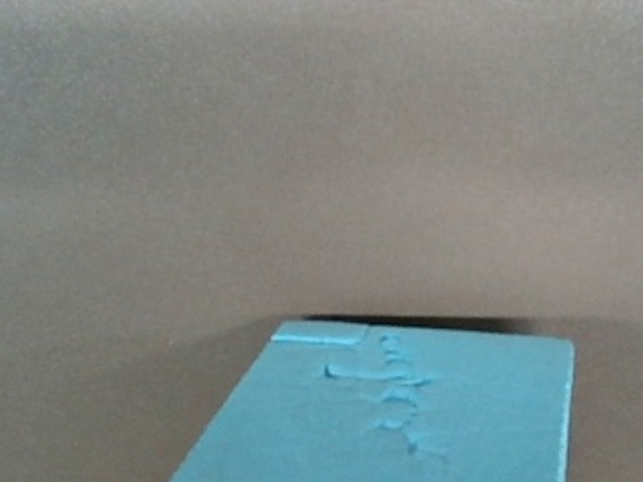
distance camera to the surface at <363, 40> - 15.2 centimeters.
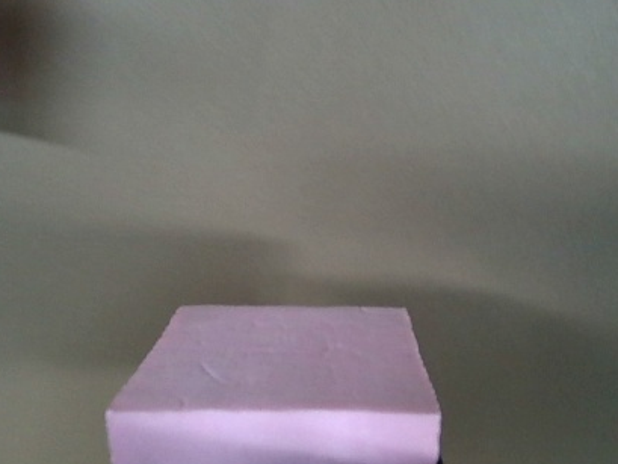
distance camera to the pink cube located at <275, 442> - 11.4 centimeters.
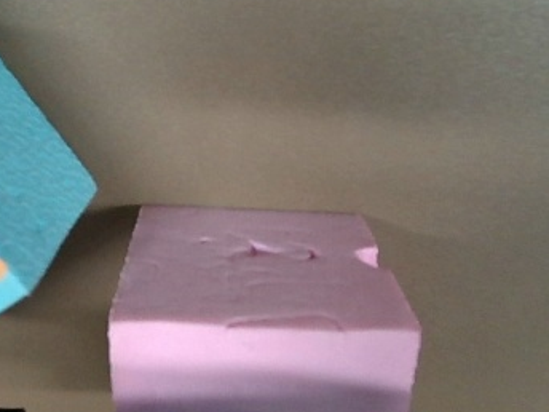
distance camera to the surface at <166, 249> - 14.8 centimeters.
